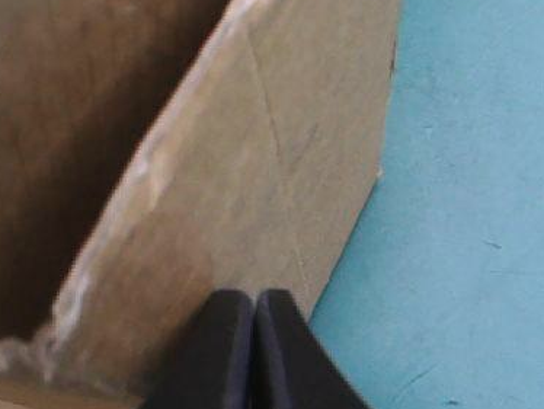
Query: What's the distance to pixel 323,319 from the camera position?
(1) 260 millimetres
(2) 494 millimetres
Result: 1
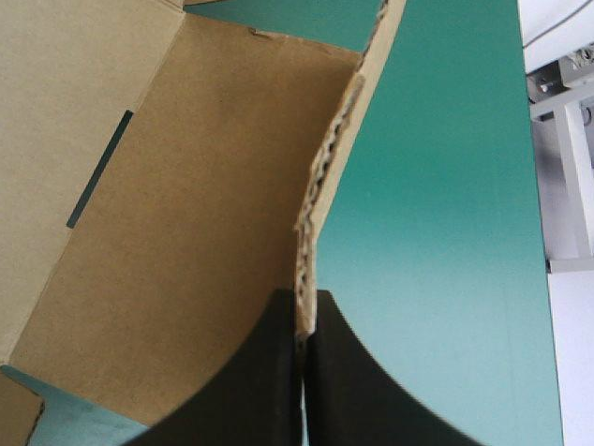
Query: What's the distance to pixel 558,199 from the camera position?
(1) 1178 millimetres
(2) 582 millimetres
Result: 1
